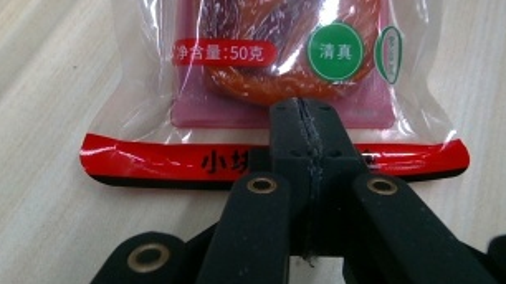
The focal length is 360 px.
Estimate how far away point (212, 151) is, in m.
0.10
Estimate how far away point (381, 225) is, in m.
0.05
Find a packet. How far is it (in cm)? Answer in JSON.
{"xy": [276, 0], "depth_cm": 9.9}
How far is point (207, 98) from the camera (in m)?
0.10
